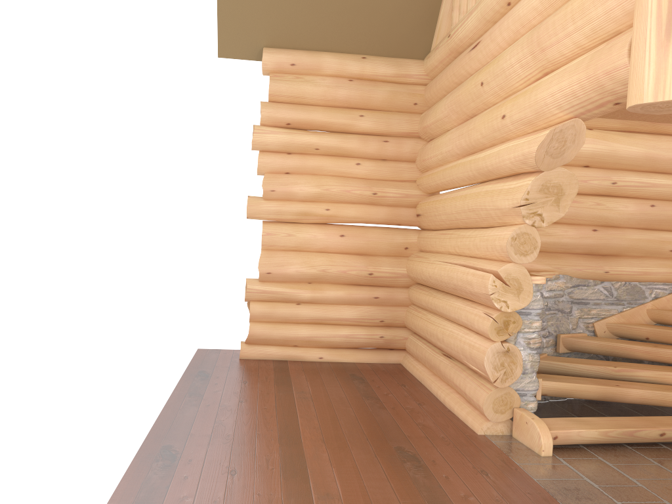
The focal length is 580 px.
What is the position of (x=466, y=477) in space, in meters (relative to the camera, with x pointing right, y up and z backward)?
(1.00, -1.72, -4.43)

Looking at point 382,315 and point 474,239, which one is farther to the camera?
point 382,315

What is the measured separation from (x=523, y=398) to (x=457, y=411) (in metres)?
0.74

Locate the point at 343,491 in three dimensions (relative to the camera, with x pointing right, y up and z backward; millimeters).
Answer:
(53, -1677, -4070)

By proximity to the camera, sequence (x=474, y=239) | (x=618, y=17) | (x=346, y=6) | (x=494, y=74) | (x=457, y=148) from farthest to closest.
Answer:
(x=346, y=6) > (x=457, y=148) > (x=474, y=239) > (x=494, y=74) > (x=618, y=17)

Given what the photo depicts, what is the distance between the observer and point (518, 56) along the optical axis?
5.06m

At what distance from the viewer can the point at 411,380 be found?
24.5 feet

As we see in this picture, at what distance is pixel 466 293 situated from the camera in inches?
237

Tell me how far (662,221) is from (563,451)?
10.9ft

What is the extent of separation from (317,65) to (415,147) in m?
1.79

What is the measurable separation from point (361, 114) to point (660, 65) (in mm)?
5354

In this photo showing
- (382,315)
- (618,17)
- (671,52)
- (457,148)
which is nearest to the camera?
(671,52)

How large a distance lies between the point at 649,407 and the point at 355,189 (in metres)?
4.56

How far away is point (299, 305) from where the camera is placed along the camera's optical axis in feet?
27.3

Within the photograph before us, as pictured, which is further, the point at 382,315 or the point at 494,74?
the point at 382,315

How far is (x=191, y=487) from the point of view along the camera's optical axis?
4011mm

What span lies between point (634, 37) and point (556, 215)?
209cm

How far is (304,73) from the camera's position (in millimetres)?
8176

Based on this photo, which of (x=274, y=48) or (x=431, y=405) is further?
(x=274, y=48)

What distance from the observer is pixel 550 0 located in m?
4.71

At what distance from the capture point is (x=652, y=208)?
22.5ft

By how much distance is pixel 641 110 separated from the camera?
11.0ft

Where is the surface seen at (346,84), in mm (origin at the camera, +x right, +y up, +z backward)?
(143, 2355, -8174)
